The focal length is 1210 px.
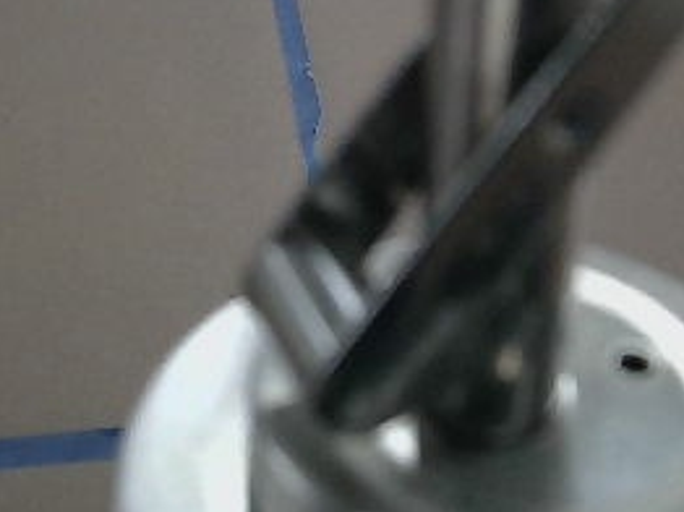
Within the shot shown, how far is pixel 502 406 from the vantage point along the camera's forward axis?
154 mm

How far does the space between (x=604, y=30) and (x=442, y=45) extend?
0.020 m

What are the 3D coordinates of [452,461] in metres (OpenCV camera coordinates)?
(0.014, 0.026, 0.155)

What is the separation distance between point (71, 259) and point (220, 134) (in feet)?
0.261

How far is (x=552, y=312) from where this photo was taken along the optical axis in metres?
0.149

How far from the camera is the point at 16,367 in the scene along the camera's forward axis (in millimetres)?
333

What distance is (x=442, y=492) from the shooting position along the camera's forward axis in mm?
152

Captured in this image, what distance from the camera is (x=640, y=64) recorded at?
0.134 meters

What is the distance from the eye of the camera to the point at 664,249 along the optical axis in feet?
1.242

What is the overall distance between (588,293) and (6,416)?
19.0cm

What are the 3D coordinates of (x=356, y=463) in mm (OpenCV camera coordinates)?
(2, 26, 155)

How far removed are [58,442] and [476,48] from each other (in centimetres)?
20.7

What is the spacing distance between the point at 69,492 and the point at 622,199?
20.1cm

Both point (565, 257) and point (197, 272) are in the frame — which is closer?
point (565, 257)

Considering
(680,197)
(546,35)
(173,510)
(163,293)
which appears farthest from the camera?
(680,197)

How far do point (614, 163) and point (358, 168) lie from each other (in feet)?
0.852

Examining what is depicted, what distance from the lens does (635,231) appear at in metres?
0.385

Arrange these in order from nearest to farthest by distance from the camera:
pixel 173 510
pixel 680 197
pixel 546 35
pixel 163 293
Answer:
pixel 546 35 < pixel 173 510 < pixel 163 293 < pixel 680 197

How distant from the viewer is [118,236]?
0.376 metres

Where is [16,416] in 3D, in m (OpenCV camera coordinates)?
(-0.085, 0.042, 0.318)

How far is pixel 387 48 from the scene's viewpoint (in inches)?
18.45

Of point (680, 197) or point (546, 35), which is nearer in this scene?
point (546, 35)
